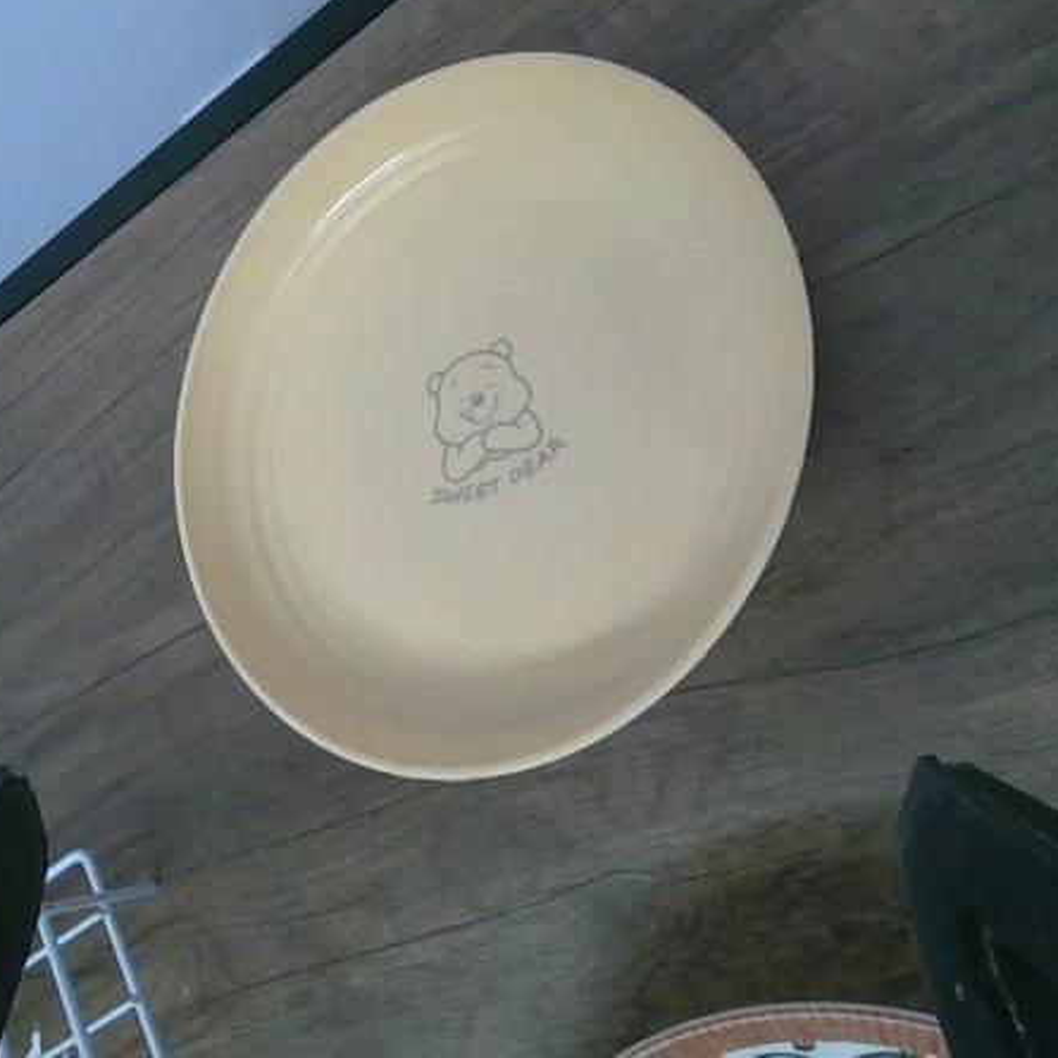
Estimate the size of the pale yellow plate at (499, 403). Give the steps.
Real size ≈ 19.3 cm
Edges: (357, 758), (631, 72)
Size in the image = √((631 - 357)² + (758 - 72)²) = 739 px
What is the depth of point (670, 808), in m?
0.247
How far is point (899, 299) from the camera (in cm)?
23.5
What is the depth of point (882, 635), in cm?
22.8
